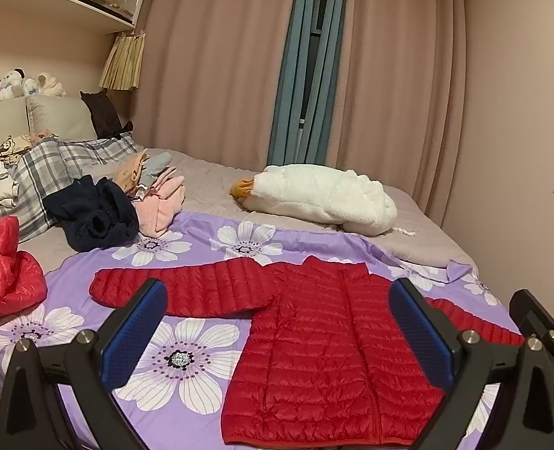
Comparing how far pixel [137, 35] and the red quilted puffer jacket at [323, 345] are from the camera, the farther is pixel [137, 35].
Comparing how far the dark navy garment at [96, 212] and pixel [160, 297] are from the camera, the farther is the dark navy garment at [96, 212].
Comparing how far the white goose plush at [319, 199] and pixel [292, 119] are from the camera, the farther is pixel [292, 119].
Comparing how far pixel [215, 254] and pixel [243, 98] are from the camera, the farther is pixel [243, 98].
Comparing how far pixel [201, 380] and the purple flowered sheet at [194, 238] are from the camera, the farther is the purple flowered sheet at [194, 238].
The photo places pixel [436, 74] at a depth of 124.8 cm.
